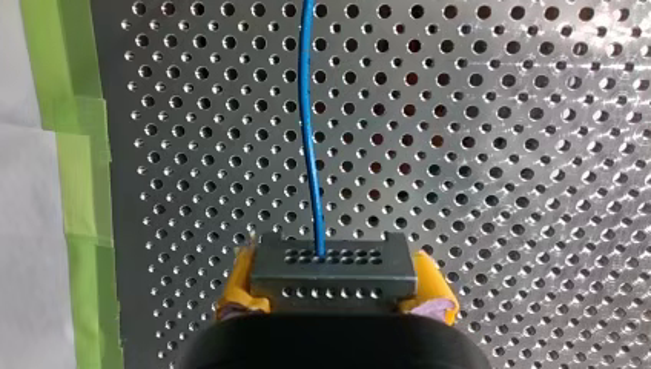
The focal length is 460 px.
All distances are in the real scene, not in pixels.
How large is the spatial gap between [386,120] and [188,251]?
0.181m

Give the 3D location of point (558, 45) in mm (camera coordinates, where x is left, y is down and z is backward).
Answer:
(-142, -93, -285)

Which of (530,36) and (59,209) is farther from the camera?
(59,209)

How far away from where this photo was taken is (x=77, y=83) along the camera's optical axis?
32.6 centimetres

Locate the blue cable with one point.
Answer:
[310,145]

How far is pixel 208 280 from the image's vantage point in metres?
0.364

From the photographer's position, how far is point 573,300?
33.6 cm

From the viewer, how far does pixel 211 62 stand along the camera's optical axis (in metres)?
0.311

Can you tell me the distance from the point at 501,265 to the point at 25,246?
0.373m

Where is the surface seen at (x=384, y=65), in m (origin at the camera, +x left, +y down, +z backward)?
(-0.037, -0.085, -0.299)

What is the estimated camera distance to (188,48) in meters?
0.310

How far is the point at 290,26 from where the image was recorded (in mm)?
298

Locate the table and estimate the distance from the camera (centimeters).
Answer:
[498,154], 30.9 centimeters

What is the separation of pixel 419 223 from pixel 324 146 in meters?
0.087

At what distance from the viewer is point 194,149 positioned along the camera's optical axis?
0.332 metres

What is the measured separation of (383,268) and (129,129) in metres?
0.275

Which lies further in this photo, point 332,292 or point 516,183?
point 516,183

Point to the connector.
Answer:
(333, 263)

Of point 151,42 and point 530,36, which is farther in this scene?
point 151,42

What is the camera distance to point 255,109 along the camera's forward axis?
317 mm
